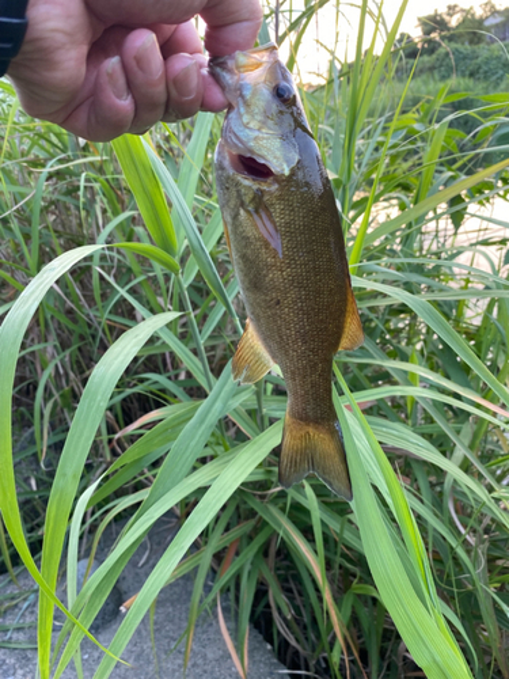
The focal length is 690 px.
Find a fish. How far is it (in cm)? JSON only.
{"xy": [287, 255], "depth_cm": 34.6}
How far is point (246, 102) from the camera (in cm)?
36.1
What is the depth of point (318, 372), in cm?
36.6
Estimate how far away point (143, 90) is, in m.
0.42
